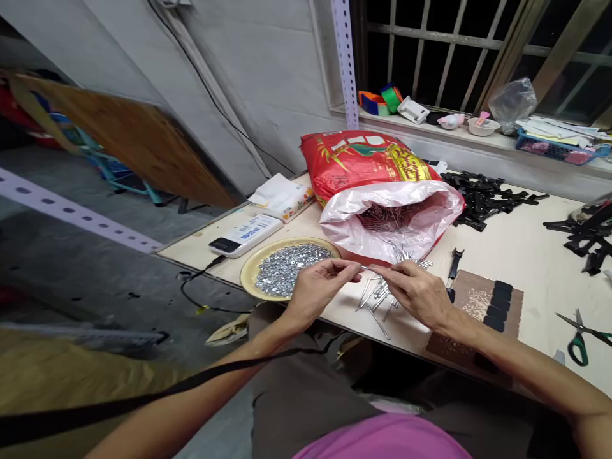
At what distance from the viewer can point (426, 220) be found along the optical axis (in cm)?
44.6

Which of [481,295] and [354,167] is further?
[354,167]

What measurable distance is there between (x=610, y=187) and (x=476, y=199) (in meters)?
0.521

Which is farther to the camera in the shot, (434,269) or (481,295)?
(434,269)

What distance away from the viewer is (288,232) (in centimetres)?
60.0

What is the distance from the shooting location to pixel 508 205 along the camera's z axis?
47.2 centimetres

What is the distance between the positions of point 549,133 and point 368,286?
785 millimetres

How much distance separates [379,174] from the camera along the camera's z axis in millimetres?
478

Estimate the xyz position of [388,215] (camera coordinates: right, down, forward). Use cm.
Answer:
(20.7, -5.4, 53.0)

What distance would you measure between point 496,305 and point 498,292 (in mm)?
36

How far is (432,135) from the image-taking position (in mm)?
660

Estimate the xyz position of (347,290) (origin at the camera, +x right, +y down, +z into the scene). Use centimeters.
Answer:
(7.8, 16.8, 43.2)

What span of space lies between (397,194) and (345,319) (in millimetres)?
340

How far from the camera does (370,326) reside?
36.5cm

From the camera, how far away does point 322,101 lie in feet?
2.866

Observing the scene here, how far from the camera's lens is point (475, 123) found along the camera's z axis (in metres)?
0.561

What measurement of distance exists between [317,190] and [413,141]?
22.98 inches

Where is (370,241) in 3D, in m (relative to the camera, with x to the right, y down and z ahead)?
(0.136, 0.036, 0.459)

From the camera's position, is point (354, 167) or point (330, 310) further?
point (354, 167)

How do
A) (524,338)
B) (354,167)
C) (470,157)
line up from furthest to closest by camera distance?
(470,157), (354,167), (524,338)

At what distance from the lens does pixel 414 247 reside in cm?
43.7

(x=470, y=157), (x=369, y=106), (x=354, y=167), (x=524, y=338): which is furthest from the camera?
(x=369, y=106)

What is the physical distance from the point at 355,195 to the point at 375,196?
0.130 ft
